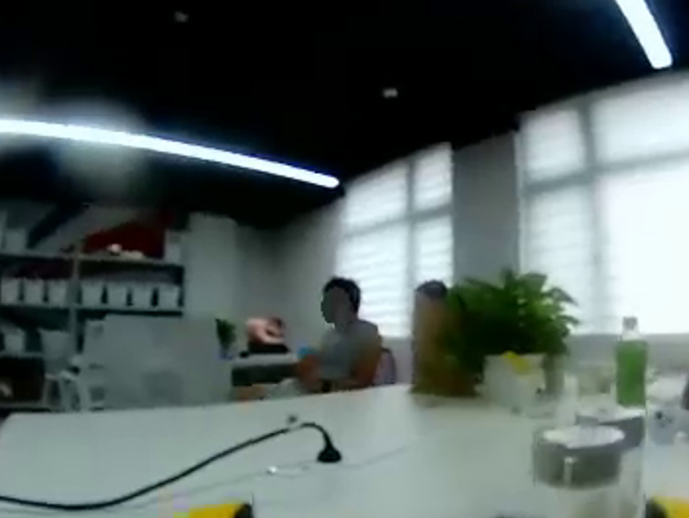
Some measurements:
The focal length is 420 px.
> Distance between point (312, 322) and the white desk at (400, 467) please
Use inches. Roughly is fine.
Somewhere around 181in.
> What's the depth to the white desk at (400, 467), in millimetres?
Approximately 507mm.
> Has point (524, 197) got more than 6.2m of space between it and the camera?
no
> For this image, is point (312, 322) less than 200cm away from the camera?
no
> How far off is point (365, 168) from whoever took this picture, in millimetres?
It's roughly 4516mm from the lens.
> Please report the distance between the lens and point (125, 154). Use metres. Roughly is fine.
It's roughly 4.23m from the lens.
